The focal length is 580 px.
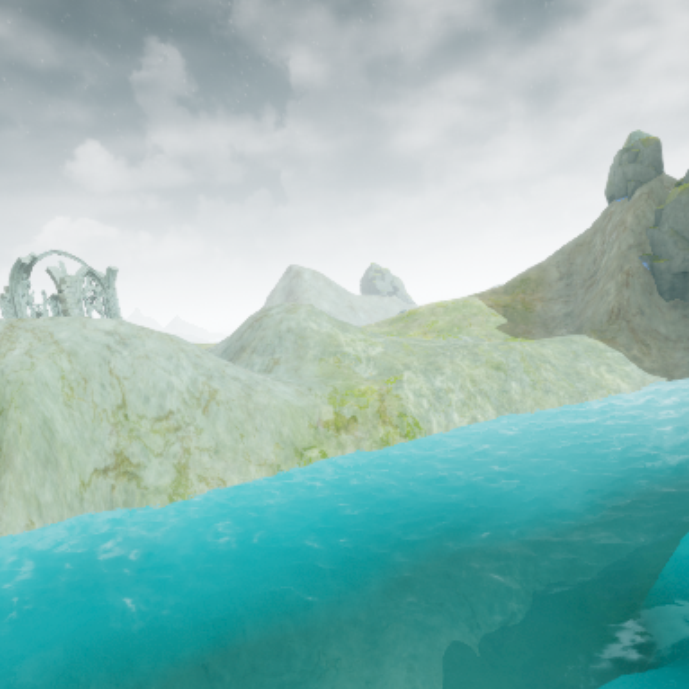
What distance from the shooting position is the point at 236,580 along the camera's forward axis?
72.3 feet

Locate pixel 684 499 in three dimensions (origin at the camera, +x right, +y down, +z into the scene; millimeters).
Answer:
(18756, 8577, 29471)

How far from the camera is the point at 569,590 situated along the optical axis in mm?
24834

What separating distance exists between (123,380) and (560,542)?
22.3 metres

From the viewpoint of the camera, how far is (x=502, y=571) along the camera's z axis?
24.9 m

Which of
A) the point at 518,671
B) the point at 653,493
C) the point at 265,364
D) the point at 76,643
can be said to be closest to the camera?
the point at 76,643

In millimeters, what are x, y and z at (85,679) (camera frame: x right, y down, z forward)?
(-8707, 11405, 19153)

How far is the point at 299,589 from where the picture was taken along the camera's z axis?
22196 mm

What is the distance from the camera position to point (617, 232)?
46806 millimetres

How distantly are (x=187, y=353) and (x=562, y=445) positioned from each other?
68.6 feet

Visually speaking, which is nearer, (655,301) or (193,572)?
(193,572)

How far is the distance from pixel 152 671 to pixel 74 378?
13631mm

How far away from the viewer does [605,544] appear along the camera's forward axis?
26181 mm

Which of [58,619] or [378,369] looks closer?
[58,619]

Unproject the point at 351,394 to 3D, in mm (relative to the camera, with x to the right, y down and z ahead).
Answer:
(517, 3014, 32410)

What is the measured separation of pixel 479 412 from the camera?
1300 inches

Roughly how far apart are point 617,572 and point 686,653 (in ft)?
36.2

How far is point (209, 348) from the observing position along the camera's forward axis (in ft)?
145

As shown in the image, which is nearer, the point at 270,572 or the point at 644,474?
the point at 270,572

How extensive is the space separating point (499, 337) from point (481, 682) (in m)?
29.2

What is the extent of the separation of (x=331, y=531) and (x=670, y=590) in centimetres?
1351

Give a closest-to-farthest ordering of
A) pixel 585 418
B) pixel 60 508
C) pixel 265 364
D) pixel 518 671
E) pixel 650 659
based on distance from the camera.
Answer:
pixel 650 659, pixel 518 671, pixel 60 508, pixel 585 418, pixel 265 364

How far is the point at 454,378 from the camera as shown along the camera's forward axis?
34.4 meters
